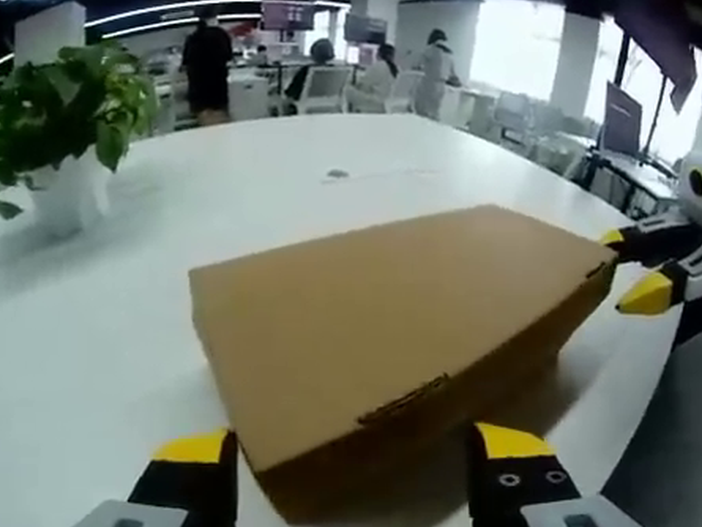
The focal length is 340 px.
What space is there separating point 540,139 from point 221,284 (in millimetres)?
2924

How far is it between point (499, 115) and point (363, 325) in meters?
5.13

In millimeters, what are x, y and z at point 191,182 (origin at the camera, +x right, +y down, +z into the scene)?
(-296, -155, 560)

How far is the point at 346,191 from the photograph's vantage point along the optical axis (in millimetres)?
549

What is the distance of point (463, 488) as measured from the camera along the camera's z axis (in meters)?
0.18

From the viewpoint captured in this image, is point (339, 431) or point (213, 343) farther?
point (213, 343)

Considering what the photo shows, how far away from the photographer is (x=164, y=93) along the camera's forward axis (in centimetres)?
239.1

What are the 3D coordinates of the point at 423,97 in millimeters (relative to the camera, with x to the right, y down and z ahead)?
(811, -1898, 3396)

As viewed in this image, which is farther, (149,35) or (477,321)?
(149,35)

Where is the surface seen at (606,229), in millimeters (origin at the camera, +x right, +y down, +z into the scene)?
(564, -85, 578)

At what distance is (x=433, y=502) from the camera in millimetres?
173

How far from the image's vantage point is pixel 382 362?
0.12m

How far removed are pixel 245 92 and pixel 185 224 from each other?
2.78 m

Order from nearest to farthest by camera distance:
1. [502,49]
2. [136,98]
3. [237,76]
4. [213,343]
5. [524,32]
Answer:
[213,343] → [136,98] → [237,76] → [524,32] → [502,49]

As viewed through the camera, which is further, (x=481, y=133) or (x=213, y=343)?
(x=481, y=133)

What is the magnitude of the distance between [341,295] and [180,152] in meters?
0.76

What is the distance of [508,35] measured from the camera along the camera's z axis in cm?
399.3

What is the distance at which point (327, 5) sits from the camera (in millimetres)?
5143

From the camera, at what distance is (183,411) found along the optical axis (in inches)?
8.36

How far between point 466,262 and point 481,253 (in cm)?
2.1

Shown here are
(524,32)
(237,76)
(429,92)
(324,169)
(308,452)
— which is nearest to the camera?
(308,452)

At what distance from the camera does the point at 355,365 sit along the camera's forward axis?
121 millimetres

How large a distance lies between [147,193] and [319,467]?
59.0cm
